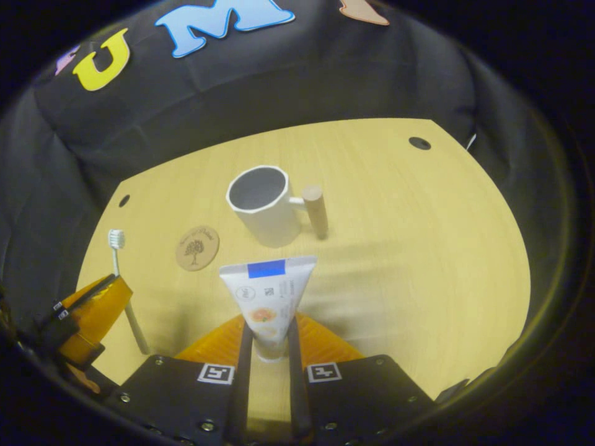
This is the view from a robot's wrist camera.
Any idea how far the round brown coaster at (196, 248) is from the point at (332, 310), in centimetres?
About 23.7 centimetres.
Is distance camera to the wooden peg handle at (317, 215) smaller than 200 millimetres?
No
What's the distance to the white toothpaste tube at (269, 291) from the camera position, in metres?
Estimated at 0.099 metres.
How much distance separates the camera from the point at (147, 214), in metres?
The point at (147, 214) sits about 0.379 metres away.
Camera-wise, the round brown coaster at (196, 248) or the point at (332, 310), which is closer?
Pretty sure it's the point at (332, 310).
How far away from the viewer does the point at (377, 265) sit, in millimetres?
Its depth is about 258 millimetres.
